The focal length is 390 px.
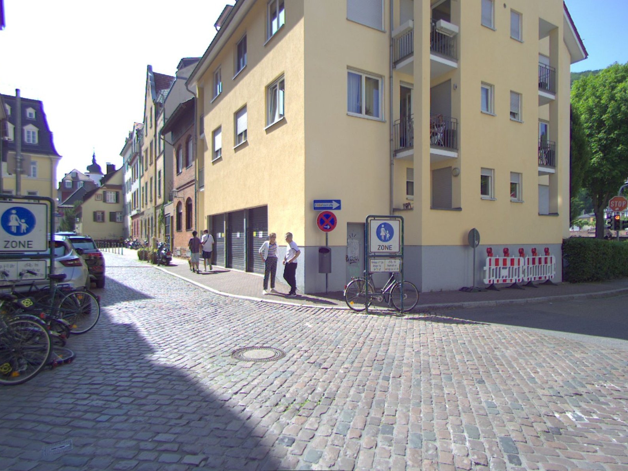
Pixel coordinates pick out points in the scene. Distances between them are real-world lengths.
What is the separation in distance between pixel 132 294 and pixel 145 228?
31132mm

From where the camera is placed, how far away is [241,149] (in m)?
15.0

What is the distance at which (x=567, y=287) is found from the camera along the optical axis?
1255cm

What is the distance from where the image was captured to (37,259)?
6081mm

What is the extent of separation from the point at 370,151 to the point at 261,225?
4648 mm

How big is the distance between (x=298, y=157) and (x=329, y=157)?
0.97m

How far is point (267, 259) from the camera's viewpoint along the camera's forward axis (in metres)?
10.8

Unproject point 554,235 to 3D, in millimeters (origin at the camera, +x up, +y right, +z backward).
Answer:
(-7, 9532, -15399)

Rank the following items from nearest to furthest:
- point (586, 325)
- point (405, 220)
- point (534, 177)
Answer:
point (586, 325)
point (405, 220)
point (534, 177)

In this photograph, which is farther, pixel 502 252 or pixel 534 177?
pixel 534 177

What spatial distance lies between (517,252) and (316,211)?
756 centimetres

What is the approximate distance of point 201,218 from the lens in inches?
833

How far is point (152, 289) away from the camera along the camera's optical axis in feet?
34.9

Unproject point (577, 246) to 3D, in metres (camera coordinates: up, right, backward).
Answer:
(-0.42, 10.18, -15.02)

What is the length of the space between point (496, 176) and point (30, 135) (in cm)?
4333

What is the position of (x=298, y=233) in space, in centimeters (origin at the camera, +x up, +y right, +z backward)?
(6, -44, -1109)

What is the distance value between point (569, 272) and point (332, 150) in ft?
36.2

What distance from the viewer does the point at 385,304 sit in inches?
358

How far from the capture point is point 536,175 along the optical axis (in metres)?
17.0

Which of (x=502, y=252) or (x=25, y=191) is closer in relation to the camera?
(x=502, y=252)

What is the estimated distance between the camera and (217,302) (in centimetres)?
903

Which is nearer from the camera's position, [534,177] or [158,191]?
[534,177]

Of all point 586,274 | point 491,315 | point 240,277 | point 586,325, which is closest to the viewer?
point 586,325
